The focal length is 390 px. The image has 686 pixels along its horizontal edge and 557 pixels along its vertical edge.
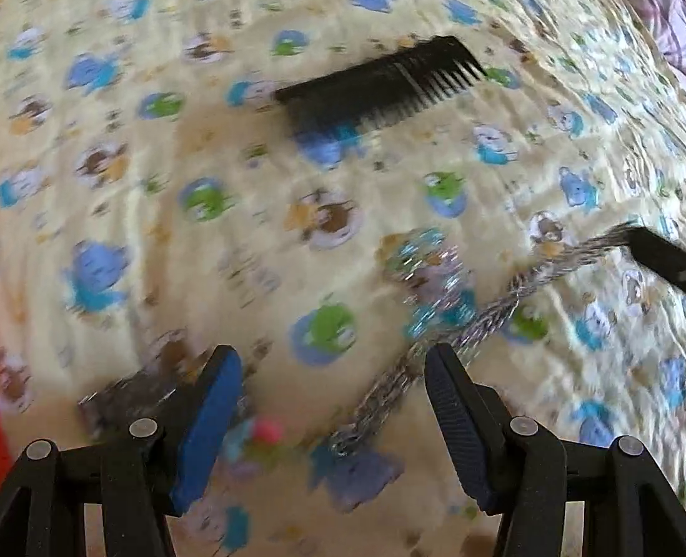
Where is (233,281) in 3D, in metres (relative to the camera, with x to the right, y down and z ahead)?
(-0.046, 0.002, 0.160)

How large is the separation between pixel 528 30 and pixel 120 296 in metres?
0.34

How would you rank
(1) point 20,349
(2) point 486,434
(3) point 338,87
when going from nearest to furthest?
(2) point 486,434 < (1) point 20,349 < (3) point 338,87

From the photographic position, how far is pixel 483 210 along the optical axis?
0.18m

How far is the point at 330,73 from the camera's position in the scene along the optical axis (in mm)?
199

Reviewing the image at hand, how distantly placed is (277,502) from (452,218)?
14.9cm

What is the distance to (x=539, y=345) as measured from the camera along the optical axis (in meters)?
0.17

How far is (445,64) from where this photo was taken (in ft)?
0.64

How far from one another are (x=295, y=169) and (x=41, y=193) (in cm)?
13.5

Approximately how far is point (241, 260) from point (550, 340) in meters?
0.15

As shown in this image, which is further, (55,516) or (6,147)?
(6,147)

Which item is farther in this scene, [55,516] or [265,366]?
[265,366]

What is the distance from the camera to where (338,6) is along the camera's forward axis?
0.21 meters

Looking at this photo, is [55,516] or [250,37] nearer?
[55,516]

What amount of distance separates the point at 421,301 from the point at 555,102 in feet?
0.60

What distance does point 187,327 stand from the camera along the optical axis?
0.15m

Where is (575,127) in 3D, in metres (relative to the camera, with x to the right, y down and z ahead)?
(0.161, -0.100, 0.218)

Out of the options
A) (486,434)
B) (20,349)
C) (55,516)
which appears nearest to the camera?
(55,516)

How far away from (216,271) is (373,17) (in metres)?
0.19

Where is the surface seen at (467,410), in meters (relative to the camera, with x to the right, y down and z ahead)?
(0.029, 0.032, 0.085)

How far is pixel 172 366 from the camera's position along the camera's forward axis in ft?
0.47

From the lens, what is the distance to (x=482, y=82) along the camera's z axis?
0.689 ft

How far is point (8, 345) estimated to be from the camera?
0.13 meters
